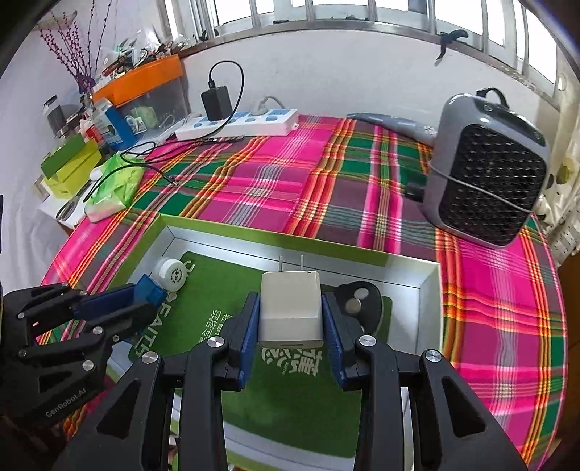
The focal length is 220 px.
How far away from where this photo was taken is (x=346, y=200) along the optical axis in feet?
0.72

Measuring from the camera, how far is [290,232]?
0.20 metres

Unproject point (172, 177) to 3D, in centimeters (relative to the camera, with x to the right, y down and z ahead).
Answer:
(-17.7, -10.1, 29.8)

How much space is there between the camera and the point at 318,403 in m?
0.11

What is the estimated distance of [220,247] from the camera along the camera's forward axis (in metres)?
0.19

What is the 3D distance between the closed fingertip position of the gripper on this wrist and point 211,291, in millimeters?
75

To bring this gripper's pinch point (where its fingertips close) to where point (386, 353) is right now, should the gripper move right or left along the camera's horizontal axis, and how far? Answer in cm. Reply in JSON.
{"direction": "right", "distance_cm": 3.5}

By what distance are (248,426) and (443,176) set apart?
0.751 feet

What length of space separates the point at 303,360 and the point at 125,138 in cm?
68.2

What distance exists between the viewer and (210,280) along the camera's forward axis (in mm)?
176

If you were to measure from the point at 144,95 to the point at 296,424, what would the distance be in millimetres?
671

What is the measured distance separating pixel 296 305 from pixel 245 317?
2.7 cm

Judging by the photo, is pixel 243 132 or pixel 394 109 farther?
pixel 394 109

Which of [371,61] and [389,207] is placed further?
[371,61]

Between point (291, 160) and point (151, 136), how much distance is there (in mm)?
468

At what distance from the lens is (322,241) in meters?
0.15

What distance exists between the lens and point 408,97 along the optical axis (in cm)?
37.4

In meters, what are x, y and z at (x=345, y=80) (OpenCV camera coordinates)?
(0.130, -0.375, 0.400)

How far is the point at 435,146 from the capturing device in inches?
5.63

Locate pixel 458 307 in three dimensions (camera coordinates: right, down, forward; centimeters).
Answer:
(13.4, 5.0, 13.2)

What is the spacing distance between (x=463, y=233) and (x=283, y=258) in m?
0.17

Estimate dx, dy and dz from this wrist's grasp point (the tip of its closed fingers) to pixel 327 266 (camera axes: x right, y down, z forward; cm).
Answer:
(2.7, -2.0, 3.3)

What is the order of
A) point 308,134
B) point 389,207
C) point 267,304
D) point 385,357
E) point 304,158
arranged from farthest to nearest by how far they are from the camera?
point 308,134
point 304,158
point 389,207
point 267,304
point 385,357

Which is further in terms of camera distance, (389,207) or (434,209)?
(389,207)

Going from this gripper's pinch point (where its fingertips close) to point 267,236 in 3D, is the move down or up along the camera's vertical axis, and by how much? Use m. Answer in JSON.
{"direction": "up", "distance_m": 0.041}

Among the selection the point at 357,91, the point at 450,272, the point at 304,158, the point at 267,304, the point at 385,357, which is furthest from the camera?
the point at 357,91

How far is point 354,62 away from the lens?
0.36 metres
